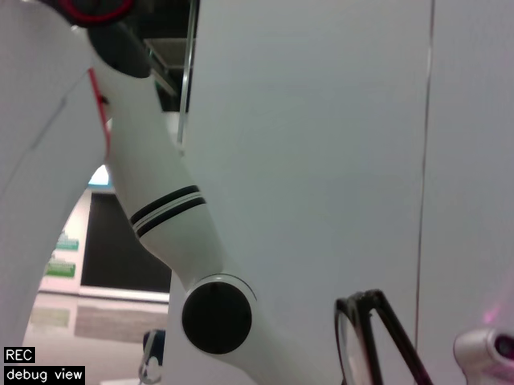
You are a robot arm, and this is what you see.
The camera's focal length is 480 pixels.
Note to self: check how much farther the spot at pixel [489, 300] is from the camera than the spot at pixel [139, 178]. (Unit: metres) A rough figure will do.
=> Roughly 0.24 meters farther from the camera.
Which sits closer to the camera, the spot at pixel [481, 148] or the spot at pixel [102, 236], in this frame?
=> the spot at pixel [481, 148]
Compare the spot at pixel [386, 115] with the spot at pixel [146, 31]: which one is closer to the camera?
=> The spot at pixel [386, 115], I think.
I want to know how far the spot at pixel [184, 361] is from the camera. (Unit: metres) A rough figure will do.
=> I'd say 0.75 meters.
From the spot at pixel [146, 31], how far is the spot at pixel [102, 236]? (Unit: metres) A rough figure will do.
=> Looks like 2.10 meters.
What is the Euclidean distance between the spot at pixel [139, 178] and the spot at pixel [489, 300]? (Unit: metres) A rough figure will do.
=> About 0.51 meters.
